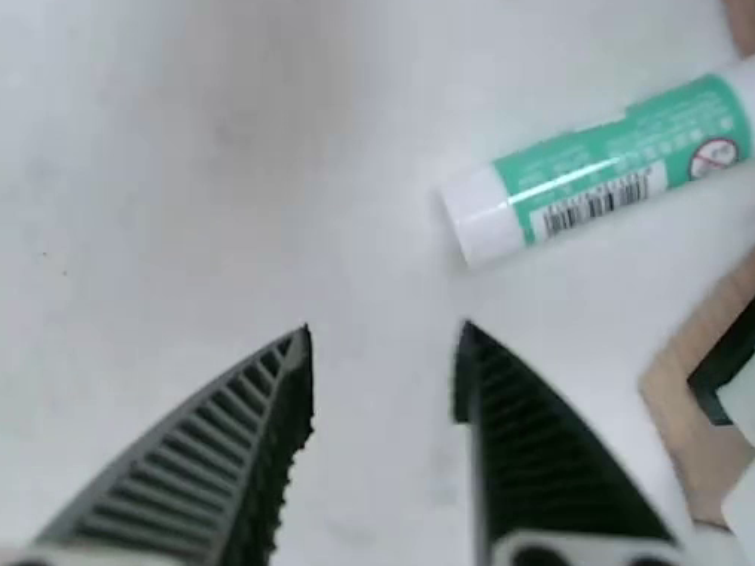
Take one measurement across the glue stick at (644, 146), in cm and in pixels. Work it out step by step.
Actual size ≈ 2.0 cm
Endpoints: (629, 107), (662, 192)
Apparent size = √((662 - 629)² + (192 - 107)²) = 91 px
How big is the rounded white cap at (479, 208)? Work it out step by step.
Actual size ≈ 1.9 cm
Endpoints: (467, 176), (498, 256)
Apparent size = √((498 - 467)² + (256 - 176)²) = 86 px
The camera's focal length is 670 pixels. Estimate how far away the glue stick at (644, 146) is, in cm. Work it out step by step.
Distance = focal length × actual size / apparent size = 670 × 2.0 / 91 = 14.7 cm
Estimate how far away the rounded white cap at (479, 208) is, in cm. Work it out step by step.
Distance = focal length × actual size / apparent size = 670 × 1.9 / 86 = 14.8 cm
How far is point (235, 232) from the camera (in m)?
0.154
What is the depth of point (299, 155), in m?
0.146
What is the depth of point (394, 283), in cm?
16.4
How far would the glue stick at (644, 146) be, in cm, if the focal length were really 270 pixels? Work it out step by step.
Distance = focal length × actual size / apparent size = 270 × 2.0 / 91 = 5.9 cm
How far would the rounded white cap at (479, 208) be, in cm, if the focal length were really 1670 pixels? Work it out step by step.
Distance = focal length × actual size / apparent size = 1670 × 1.9 / 86 = 36.9 cm
